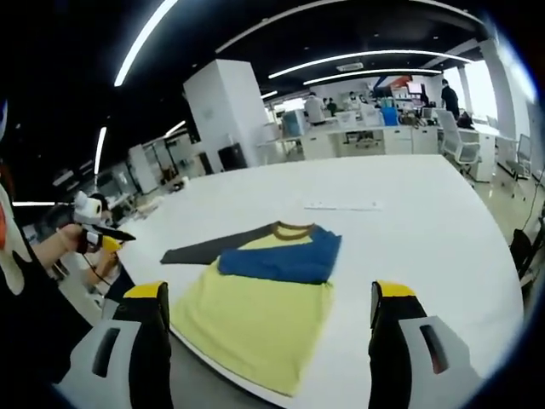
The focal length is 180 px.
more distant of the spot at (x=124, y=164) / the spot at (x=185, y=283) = spot at (x=124, y=164)
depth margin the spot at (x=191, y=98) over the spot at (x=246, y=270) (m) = 2.46
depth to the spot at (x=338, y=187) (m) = 0.71
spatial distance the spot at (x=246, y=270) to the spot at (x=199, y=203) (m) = 0.74
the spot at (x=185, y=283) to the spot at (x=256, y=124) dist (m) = 3.17
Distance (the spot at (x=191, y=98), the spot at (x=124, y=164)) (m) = 3.73
